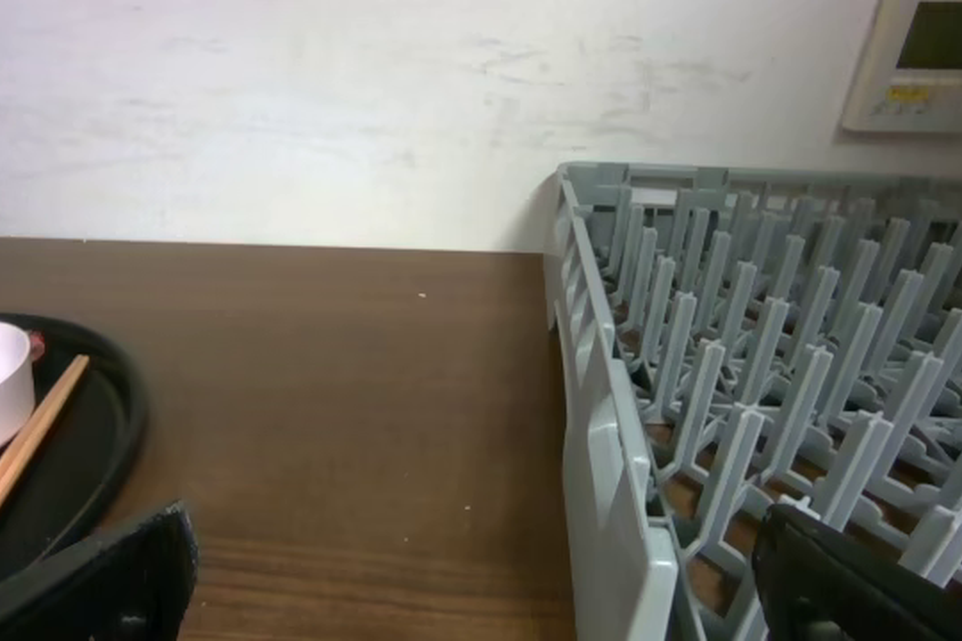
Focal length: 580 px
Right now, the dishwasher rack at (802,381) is 26.2 centimetres from the gripper tips.
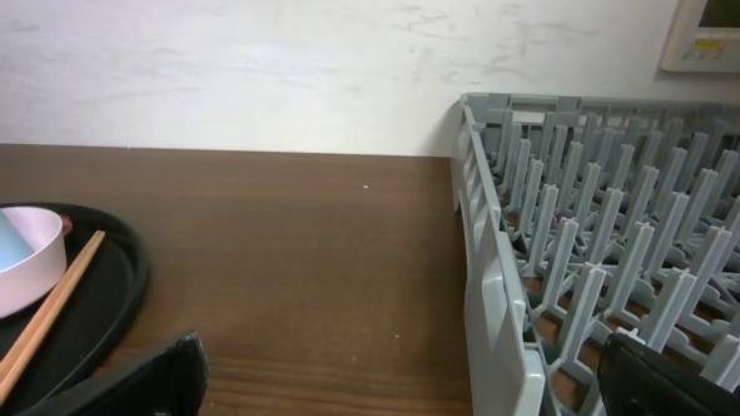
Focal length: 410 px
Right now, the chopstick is 32.8 centimetres from the gripper tips.
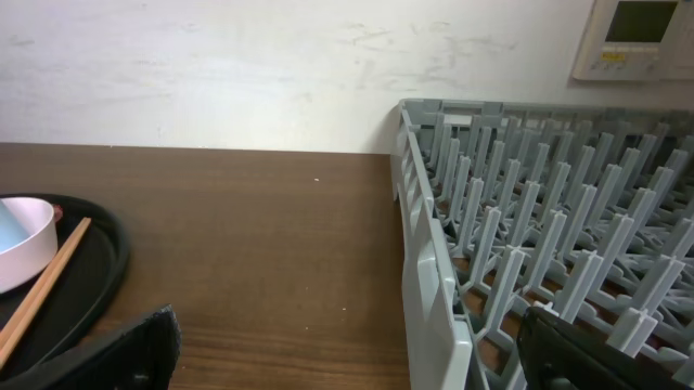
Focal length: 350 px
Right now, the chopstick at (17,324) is 32.3 centimetres from the gripper tips.
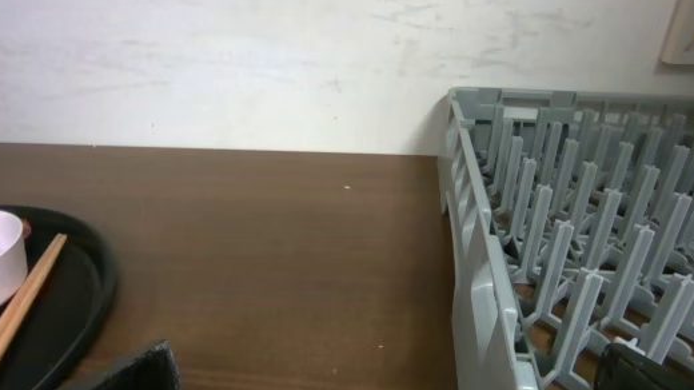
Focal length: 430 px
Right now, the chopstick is 36.7 centimetres from the gripper tips.
